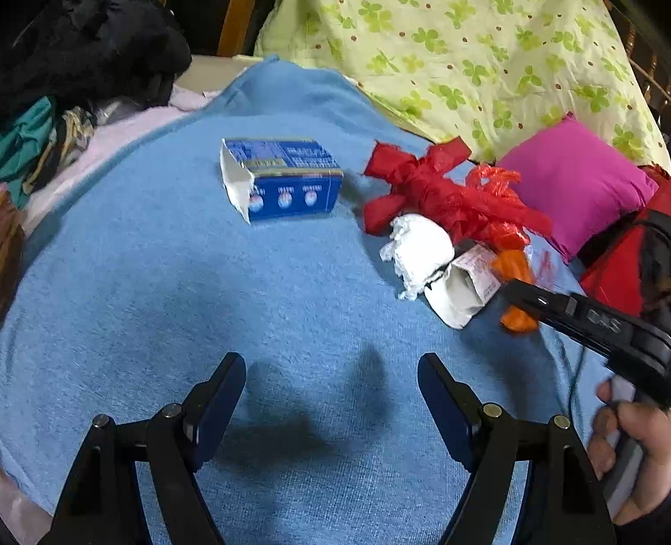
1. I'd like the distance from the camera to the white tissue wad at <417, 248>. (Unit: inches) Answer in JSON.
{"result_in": 7.3}
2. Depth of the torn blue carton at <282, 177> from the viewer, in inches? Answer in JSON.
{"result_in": 7.4}
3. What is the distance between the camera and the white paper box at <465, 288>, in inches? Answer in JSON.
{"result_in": 7.3}
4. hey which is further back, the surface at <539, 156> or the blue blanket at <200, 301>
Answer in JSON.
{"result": "surface at <539, 156>"}
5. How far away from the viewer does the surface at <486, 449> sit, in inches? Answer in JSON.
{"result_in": 2.0}
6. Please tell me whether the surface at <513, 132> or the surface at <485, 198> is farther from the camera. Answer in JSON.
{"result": "surface at <513, 132>"}
